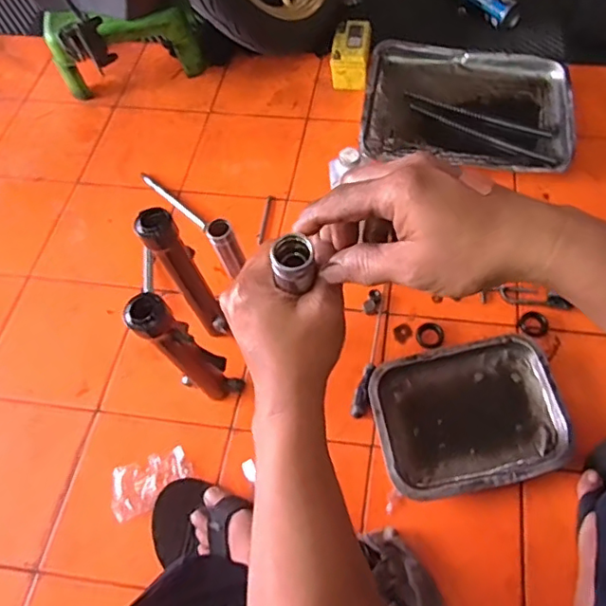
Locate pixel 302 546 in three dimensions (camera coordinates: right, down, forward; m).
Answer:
(0.002, 0.137, 0.333)

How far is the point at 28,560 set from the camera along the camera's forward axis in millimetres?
778

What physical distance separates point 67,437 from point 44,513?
0.319ft

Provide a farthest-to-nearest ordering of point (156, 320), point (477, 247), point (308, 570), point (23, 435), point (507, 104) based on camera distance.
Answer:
1. point (507, 104)
2. point (23, 435)
3. point (156, 320)
4. point (308, 570)
5. point (477, 247)

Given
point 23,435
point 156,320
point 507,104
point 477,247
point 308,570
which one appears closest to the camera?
point 477,247

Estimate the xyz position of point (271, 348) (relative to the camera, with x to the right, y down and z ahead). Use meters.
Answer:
(-0.018, 0.026, 0.348)

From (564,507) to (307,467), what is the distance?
1.630 feet

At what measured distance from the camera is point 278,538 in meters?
0.336

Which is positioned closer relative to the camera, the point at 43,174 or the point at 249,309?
the point at 249,309

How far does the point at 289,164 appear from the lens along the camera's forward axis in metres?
1.021

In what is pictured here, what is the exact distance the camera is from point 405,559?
0.690 m

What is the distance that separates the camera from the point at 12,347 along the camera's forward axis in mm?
918

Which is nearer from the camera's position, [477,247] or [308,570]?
[477,247]

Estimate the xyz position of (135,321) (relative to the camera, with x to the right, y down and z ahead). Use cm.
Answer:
(-16.5, 1.5, 57.8)

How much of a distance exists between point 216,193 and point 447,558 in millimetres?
683

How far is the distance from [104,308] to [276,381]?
25.47 inches

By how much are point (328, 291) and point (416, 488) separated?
46.0cm

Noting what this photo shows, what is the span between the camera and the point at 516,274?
27.8cm

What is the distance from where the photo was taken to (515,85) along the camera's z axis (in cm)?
100.8

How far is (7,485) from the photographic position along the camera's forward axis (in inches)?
32.48

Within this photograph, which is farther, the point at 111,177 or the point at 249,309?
the point at 111,177

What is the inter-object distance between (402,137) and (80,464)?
0.742 m

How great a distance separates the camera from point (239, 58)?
46.43 inches
